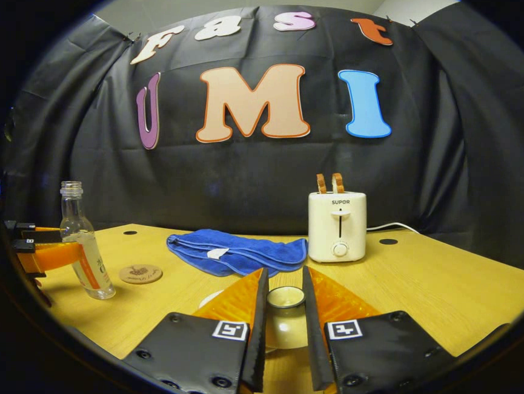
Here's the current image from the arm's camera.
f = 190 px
Q1. To bring the cup to the round coaster near (x=140, y=273), is the motion to the right or to the left in the image?
A1. left

Q2. Given that the blue cloth near (x=238, y=253) won't move, must the white toaster go left or right to reach it?
A2. left

Q3. Does moving the white toaster to where the round coaster near (x=140, y=273) is mean moving it farther from the camera or closer to the camera?
A3. closer

Q4. Does the white toaster have to move farther from or closer to the camera to get to the cup?
A4. closer

Q5. would the blue cloth near (x=238, y=253) travel farther from the camera or closer to it on its way to the round coaster near (x=140, y=273)?
A5. closer

Q6. Quick one: the white toaster narrower than 30 centimetres? Yes or no?
A6. Yes

